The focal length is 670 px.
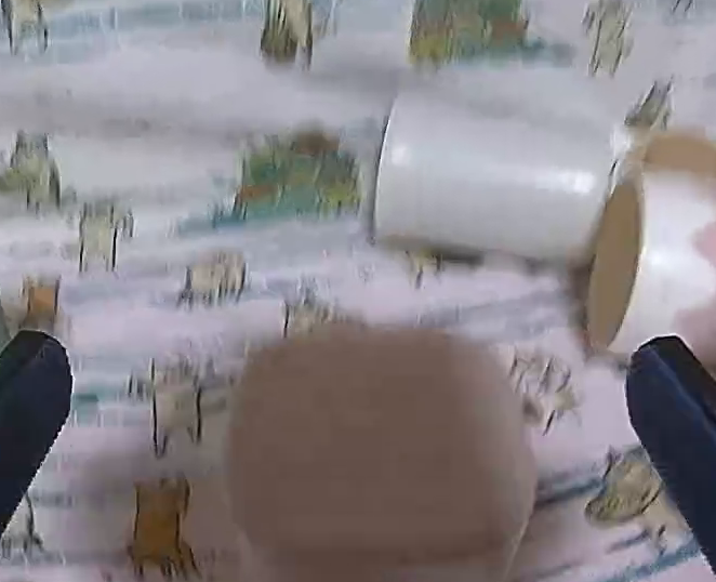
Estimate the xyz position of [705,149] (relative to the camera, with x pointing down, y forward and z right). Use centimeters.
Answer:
(-6.7, 31.7, 18.7)

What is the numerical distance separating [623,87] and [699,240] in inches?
7.74

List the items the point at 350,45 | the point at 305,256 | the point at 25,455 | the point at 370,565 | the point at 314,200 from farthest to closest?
1. the point at 314,200
2. the point at 305,256
3. the point at 350,45
4. the point at 370,565
5. the point at 25,455

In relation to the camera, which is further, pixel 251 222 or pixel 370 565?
pixel 251 222

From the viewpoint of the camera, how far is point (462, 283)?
339mm

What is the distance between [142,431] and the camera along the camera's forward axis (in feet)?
0.861

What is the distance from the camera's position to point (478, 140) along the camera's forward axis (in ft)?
1.013

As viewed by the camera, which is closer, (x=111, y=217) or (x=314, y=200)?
(x=111, y=217)

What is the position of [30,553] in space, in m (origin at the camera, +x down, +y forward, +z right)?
(0.103, 0.213, -0.117)

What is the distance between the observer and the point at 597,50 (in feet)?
1.219

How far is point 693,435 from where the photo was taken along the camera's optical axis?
8.9cm

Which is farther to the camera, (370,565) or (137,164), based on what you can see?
(137,164)

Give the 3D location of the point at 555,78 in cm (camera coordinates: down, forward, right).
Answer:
(-12.5, 37.5, 12.1)

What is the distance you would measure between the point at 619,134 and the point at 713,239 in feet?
0.655

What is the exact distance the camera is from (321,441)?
140 mm

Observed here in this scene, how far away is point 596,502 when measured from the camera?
238 millimetres

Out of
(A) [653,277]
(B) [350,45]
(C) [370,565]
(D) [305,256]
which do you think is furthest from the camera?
(D) [305,256]

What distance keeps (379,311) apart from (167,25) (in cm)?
17.3

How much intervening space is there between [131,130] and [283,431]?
23.7 centimetres

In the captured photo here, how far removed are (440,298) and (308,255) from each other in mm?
74

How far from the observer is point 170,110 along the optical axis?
32.3 cm

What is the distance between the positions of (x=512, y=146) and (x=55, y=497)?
0.254 metres

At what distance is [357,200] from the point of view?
0.390 m
